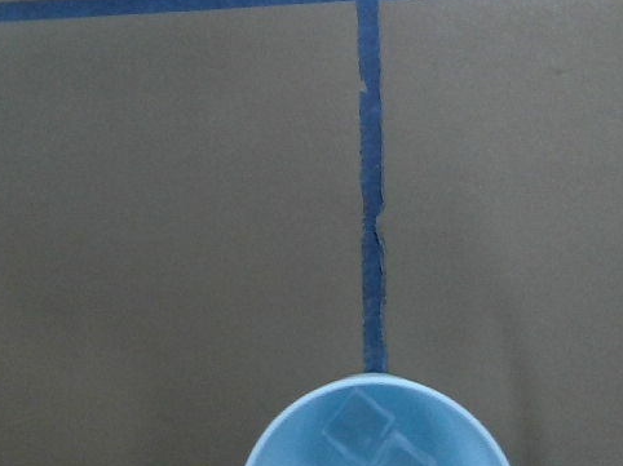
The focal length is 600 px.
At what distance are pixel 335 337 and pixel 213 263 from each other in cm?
6.0

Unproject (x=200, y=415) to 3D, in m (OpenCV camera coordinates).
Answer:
(-0.046, 0.076, 0.252)

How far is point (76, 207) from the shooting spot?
10.44 inches

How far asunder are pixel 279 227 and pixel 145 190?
2.45 inches

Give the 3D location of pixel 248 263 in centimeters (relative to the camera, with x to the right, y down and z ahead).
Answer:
(-2.7, 1.3, 25.6)

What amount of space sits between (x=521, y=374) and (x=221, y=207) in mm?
142

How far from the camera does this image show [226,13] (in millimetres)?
266

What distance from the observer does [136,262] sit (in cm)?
26.0

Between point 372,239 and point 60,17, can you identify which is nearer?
point 372,239

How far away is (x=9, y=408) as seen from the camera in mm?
260

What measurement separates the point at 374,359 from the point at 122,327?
0.108 metres

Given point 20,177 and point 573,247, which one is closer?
point 573,247

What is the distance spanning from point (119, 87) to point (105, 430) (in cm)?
15.0

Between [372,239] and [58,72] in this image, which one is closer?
[372,239]

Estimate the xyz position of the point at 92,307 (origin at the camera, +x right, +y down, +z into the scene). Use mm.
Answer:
(-95, 32, 260)

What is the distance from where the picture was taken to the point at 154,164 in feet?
0.865

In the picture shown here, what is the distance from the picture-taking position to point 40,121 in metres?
0.271

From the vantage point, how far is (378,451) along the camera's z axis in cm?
23.2

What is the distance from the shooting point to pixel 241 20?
0.265 meters

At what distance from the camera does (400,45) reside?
0.257 m

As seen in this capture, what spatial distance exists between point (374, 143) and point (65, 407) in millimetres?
173
